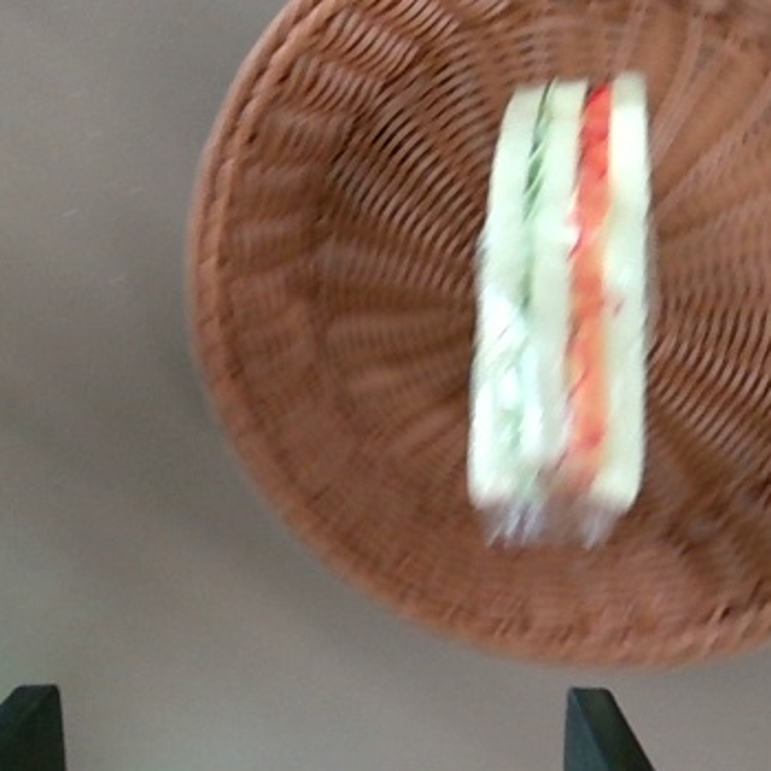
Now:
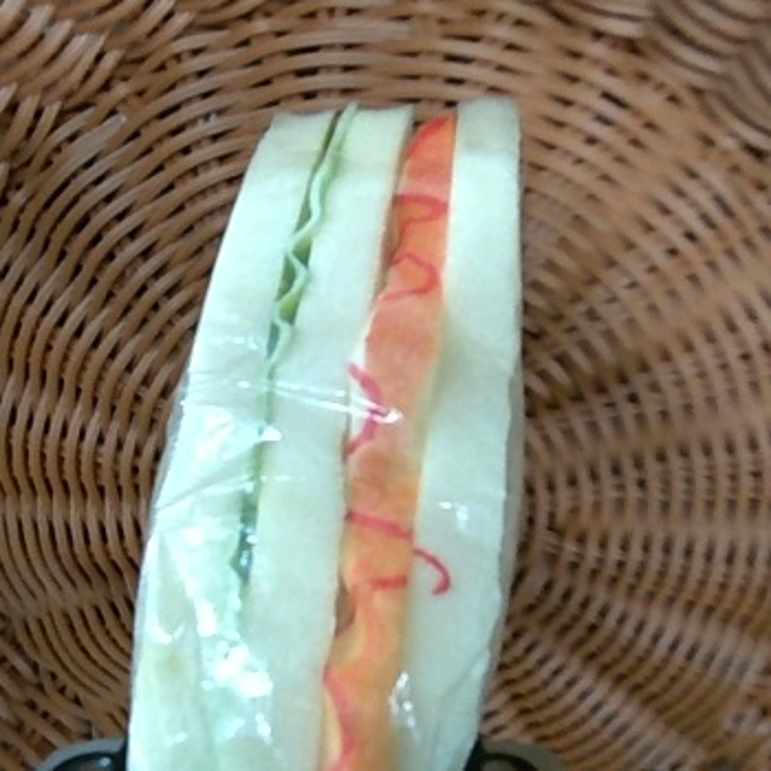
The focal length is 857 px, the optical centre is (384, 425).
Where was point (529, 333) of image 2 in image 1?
[659, 191]
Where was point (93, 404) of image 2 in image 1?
[398, 257]
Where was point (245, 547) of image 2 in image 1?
[533, 285]
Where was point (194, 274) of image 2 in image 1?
[459, 174]
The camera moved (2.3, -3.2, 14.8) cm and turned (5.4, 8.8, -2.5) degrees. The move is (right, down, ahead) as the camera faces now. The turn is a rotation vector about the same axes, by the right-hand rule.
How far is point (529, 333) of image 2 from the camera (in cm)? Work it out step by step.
In image 1: (659, 191)
Lens distortion: small
Corrected for the turn = (659, 191) rotated by (-5.4, -8.8, 2.5) degrees = (523, 291)
Parallax in y = 291 - 333 = -42 px
Pixels from centre = 291 - 425 = -134 px
Depth = (focal length * move down - pixels from centre * move ahead) / parallax = (857 * (-3.2) - (-134) * 14.8) / (-42) = (-2742.4 - (-1983.2)) / (-42) = -759.2 / (-42) = 18.1 cm
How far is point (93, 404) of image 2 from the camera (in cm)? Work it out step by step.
In image 1: (398, 257)
Lens distortion: small
Corrected for the turn = (398, 257) rotated by (-5.4, -8.8, 2.5) degrees = (272, 337)
Parallax in x = 272 - 93 = 179 px
Pixels from centre = 272 - 384 = -112 px
Depth = (focal length * move right - pixels from centre * move ahead) / parallax = (857 * 2.3 - (-112) * 14.8) / 179 = (1971.1 - (-1657.6)) / 179 = 3628.7 / 179 = 20.3 cm
